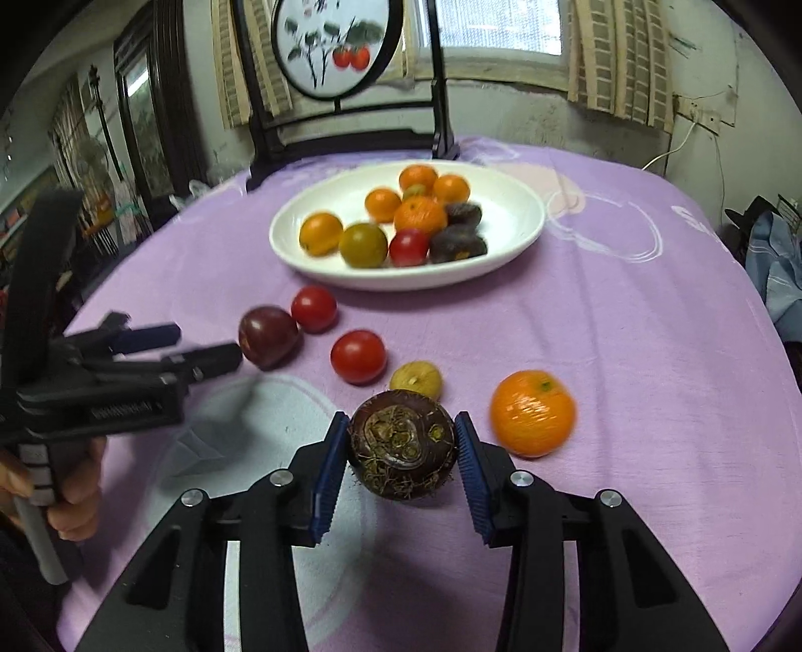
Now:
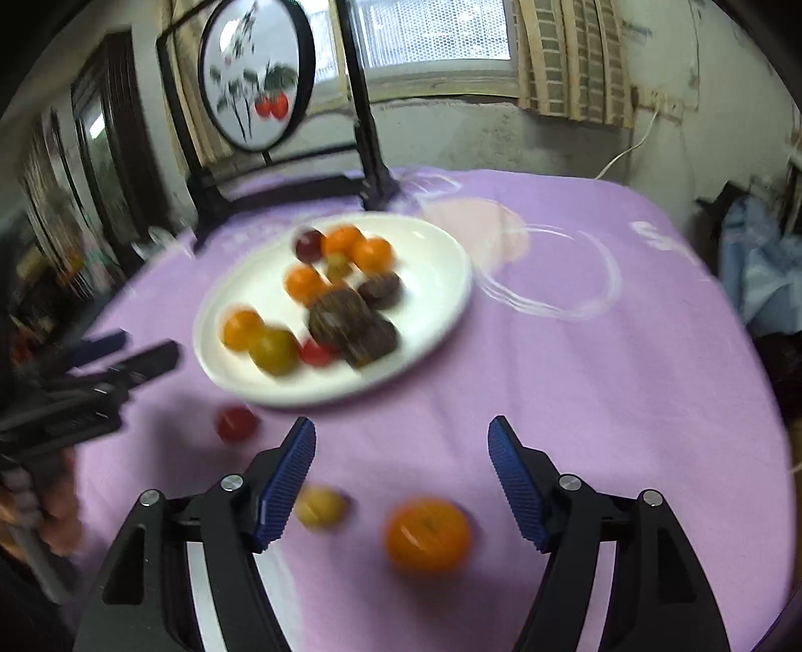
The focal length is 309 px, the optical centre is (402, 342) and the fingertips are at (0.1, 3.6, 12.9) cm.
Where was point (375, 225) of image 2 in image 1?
[449, 169]
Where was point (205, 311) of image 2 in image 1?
[280, 221]
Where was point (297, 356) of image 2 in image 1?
[386, 250]
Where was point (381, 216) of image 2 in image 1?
[454, 164]
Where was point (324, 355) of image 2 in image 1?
[414, 250]
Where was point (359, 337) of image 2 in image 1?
[449, 240]
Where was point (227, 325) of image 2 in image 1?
[309, 225]
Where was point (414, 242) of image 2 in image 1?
[486, 186]
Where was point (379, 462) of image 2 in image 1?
[471, 348]
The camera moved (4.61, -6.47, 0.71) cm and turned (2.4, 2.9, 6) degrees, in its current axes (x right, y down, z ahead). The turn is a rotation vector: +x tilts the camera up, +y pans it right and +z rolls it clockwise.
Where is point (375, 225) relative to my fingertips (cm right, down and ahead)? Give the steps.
Match in image 1: (449, 169)
Lens distortion: too large to triangulate
Estimated depth ≈ 33.1 cm
Right of the camera ≈ -3.1 cm
Down from the camera ≈ -13.2 cm
Offset = (right, down, depth) - fingertips = (-3.1, -13.2, 33.1) - (0.1, 3.6, 12.9) = (-3.2, -16.8, 20.2) cm
Between the fingers? no
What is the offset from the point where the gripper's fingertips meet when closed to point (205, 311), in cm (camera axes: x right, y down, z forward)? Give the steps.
Match in image 1: (280, 221)
Lens distortion: too large to triangulate
Estimated depth ≈ 25.6 cm
Right of the camera ≈ -19.2 cm
Down from the camera ≈ -3.0 cm
Offset = (right, down, depth) - fingertips = (-19.2, -3.0, 25.6) - (0.1, 3.6, 12.9) = (-19.3, -6.6, 12.7) cm
Between the fingers? no
